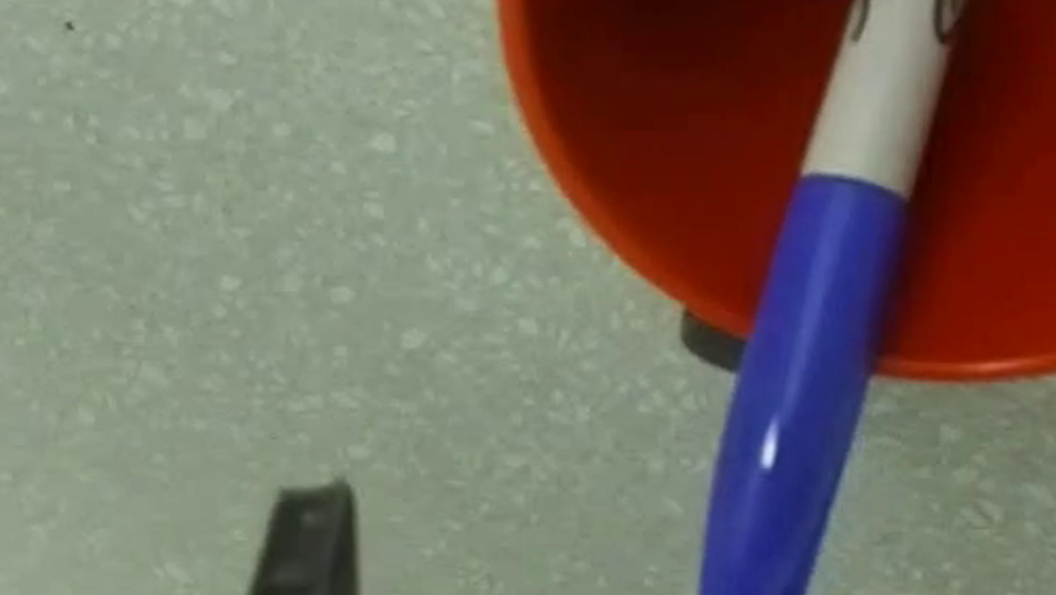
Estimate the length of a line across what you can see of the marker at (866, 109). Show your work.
Physical size ≈ 1.1 cm
Endpoints: (825, 97), (928, 127)
Size in the image = √((928 − 825)² + (127 − 97)²) = 107 px
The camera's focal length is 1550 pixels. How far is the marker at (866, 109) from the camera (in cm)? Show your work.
Depth = focal length × physical size / size in the image = 1550 × 1.1 / 107 = 15.9 cm
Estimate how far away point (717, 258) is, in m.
0.172
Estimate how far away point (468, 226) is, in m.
0.292
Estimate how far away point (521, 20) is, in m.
0.156
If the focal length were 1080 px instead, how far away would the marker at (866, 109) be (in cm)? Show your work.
Depth = focal length × physical size / size in the image = 1080 × 1.1 / 107 = 11.1 cm
